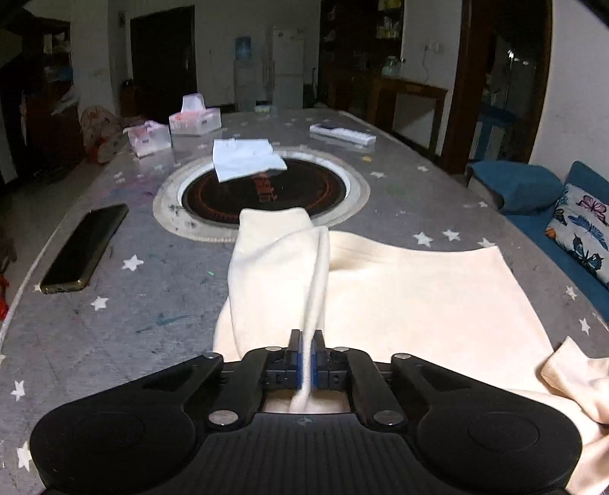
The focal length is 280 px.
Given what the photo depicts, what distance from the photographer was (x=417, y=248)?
286 mm

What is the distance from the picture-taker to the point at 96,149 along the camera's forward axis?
8.156 ft

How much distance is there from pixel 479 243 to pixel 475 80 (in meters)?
2.386

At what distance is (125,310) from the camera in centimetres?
21.0

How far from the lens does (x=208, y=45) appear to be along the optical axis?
10.581 feet

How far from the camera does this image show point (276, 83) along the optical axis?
11.901ft

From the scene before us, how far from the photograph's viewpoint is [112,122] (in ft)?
8.871

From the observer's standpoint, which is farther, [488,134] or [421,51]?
[488,134]

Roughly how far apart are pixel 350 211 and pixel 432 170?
25.6cm

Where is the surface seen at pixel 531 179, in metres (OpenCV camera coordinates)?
(1.032, -0.405, 0.940)

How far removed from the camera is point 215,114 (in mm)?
622

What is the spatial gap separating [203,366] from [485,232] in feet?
1.220

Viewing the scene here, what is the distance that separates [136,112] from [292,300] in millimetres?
4456

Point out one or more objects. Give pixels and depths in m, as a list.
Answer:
- dark phone [85, 249]: 0.260 m
- white cloth [246, 162]: 0.456 m
- round inset hotplate [263, 190]: 0.383 m
- white remote [341, 133]: 0.574 m
- star-patterned grey table [114, 305]: 0.214 m
- cream garment [400, 301]: 0.219 m

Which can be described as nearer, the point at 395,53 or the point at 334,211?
the point at 334,211

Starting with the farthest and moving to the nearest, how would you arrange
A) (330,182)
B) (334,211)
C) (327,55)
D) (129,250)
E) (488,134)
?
(327,55) → (488,134) → (330,182) → (334,211) → (129,250)

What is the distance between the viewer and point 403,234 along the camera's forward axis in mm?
305

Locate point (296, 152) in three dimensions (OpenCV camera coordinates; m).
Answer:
(-0.018, -0.219, 0.506)
